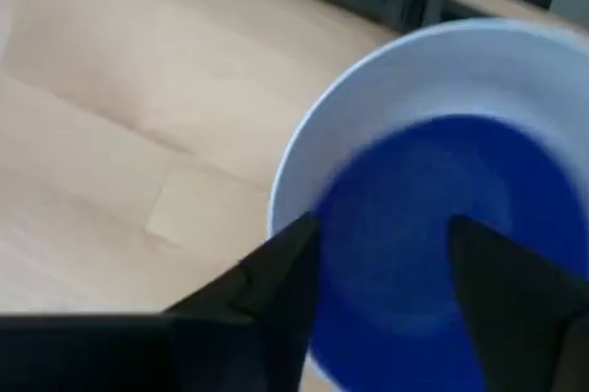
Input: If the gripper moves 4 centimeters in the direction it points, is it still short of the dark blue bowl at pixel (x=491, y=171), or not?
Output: Yes
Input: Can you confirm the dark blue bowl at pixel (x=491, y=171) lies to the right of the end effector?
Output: Yes
